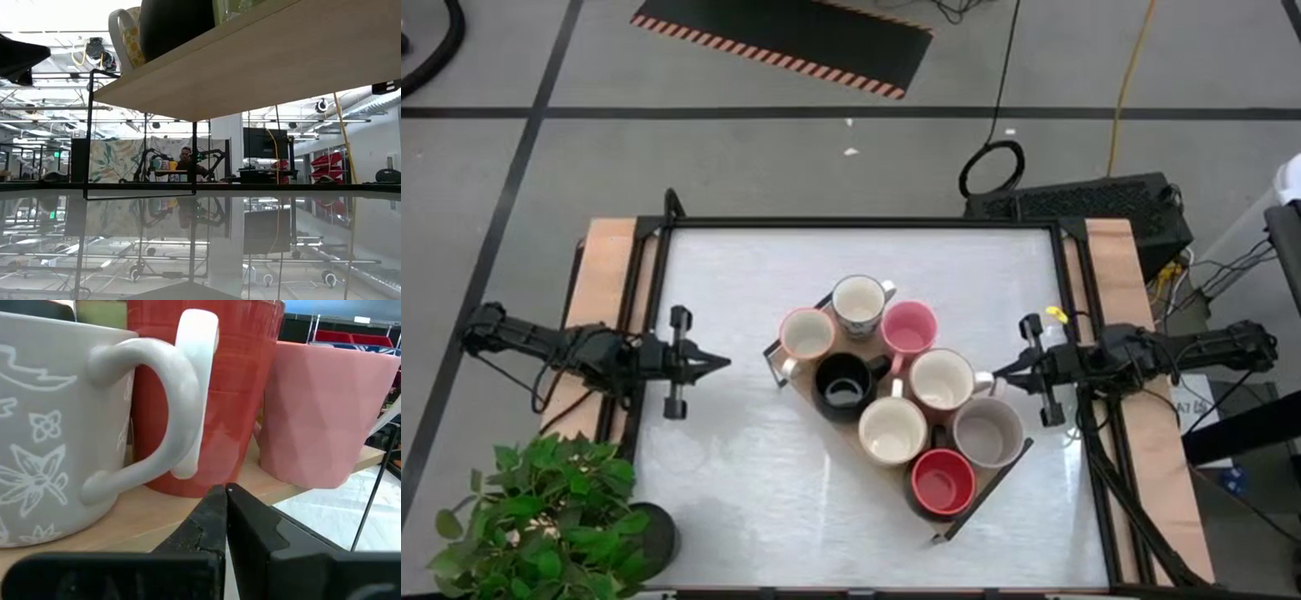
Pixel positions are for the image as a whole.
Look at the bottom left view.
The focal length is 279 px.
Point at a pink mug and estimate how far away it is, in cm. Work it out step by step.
Pixel: (331, 411)
Endpoints: (321, 488), (352, 350)
Size in the image = sqrt((352 - 321)**2 + (488 - 350)**2) = 141 px
Real size ~ 9.9 cm
Distance = focal length * real size / size in the image = 279 * 9.9 / 141 = 19.6 cm
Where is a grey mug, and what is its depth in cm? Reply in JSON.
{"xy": [5, 454], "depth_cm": 9.4}
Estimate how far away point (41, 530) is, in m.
0.111
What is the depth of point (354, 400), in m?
0.178
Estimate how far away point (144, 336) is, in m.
0.145
